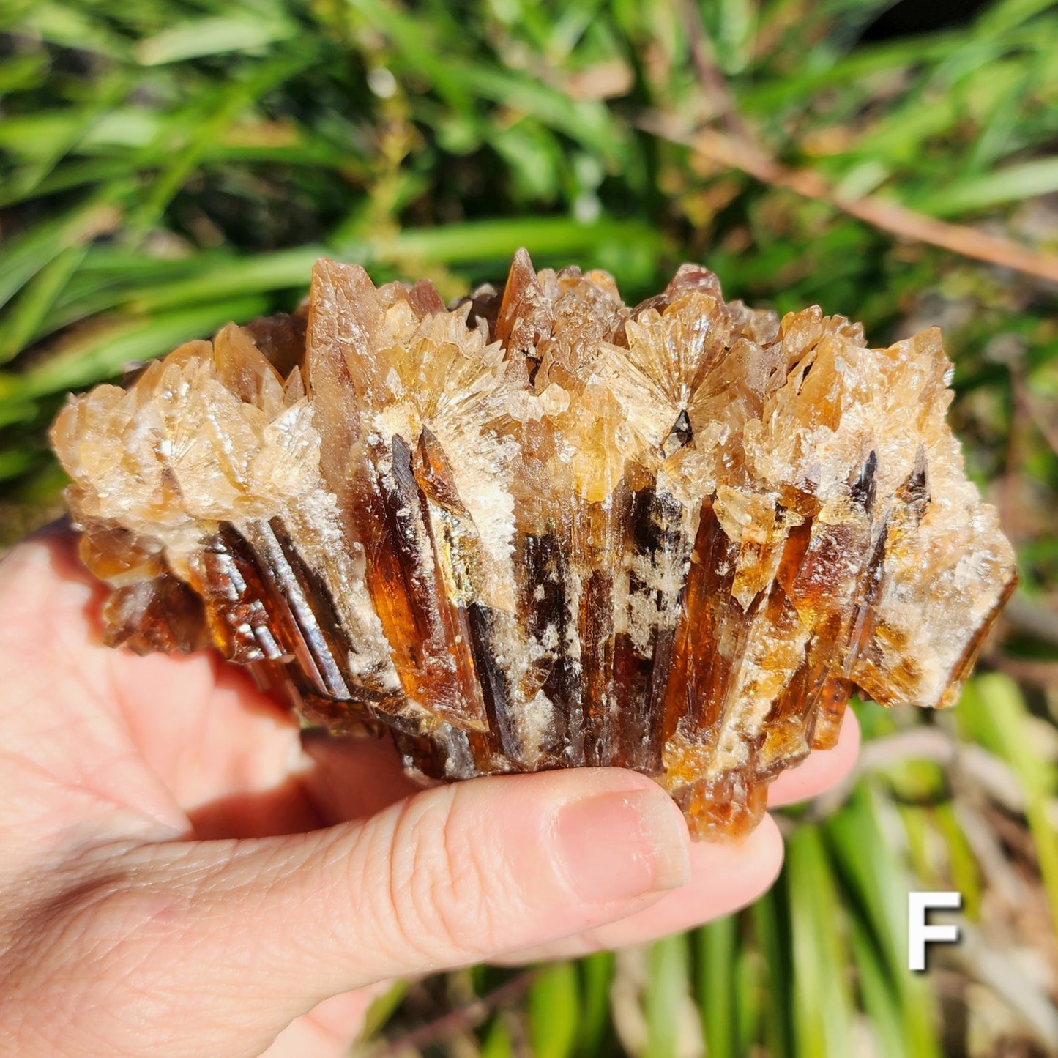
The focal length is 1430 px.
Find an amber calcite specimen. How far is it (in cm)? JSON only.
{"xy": [548, 525], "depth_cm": 16.8}
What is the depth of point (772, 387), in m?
0.163
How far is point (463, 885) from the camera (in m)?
0.169
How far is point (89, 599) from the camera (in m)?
0.204
